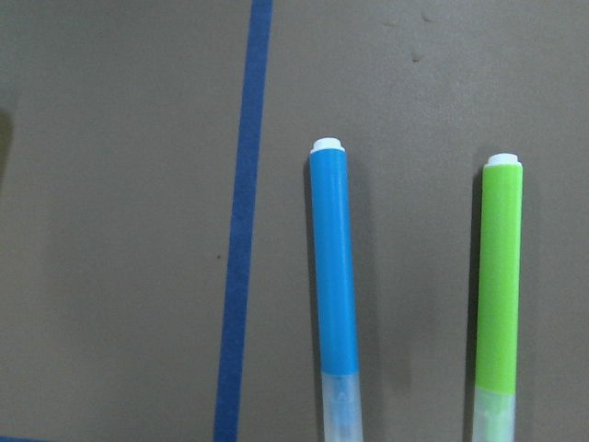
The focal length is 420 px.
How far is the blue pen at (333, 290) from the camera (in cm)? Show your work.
Physical size ≈ 1.5 cm
Edge pixels: (316, 291), (352, 289)
Apparent size = √((352 - 316)² + (291 - 289)²) = 36 px
Depth = focal length · physical size / apparent size = 420 · 1.5 / 36 = 17.5 cm
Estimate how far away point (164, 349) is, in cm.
18.3
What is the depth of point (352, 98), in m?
0.196
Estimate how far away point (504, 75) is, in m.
0.196
